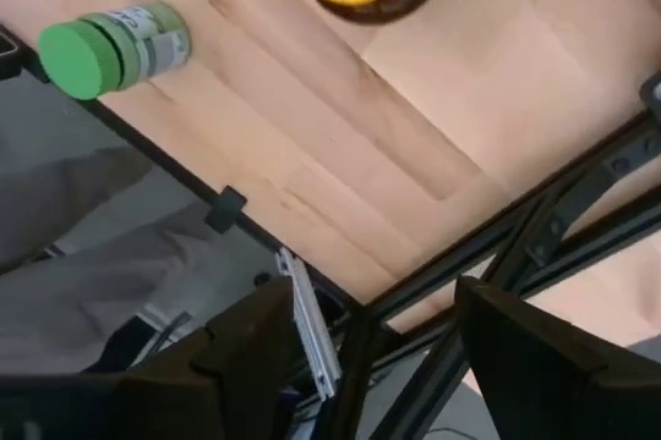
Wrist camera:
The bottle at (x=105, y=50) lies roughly 23.9 centimeters from the fingertips.
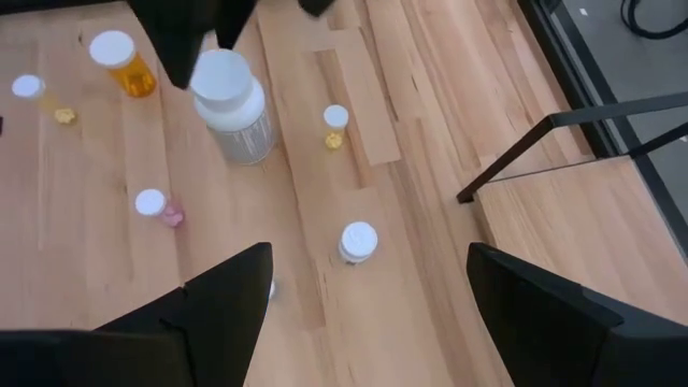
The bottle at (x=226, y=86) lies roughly 24.0 centimeters from the fingertips.
